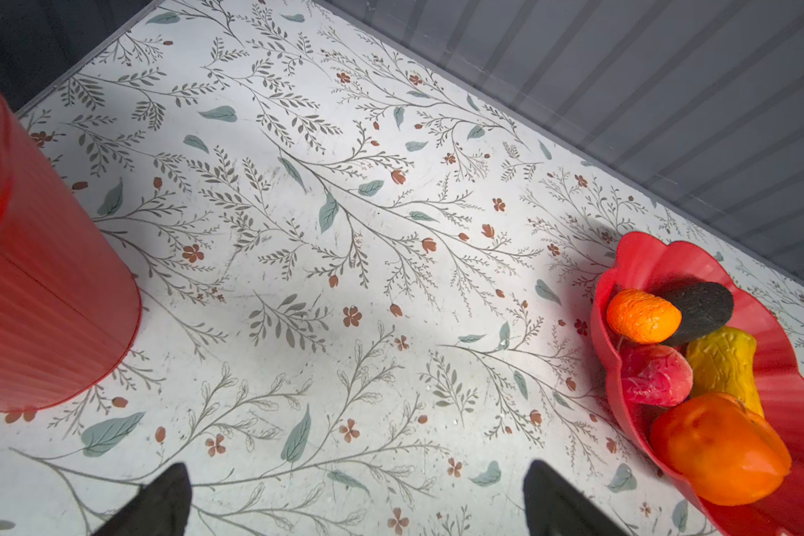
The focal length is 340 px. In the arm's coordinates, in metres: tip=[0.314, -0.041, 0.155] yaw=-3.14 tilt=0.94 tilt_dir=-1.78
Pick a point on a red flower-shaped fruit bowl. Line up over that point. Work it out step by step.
Red flower-shaped fruit bowl: at (645, 253)
Going straight down, the gripper lands at: (292, 471)
Error right in the image ≈ 0.332 m
Error up in the image ≈ 0.178 m
Image right, in the arm's axes = (cos(yaw), sin(yaw)) = (cos(-3.14), sin(-3.14)) = (-1.000, -0.002)
Image up, in the arm's axes = (-sin(yaw), cos(yaw)) = (0.002, -1.000)
Move = error right × image right + error up × image up = 0.332 × (-1.000, -0.002) + 0.178 × (0.002, -1.000) = (-0.332, -0.179) m
New position = tip + move = (0.314, -0.041) + (-0.332, -0.179) = (-0.018, -0.220) m
Distance to move = √((-0.332)² + (-0.179)²) = 0.377 m
Lined up already (within 0.02 m)? 0.377 ≥ 0.02, so no
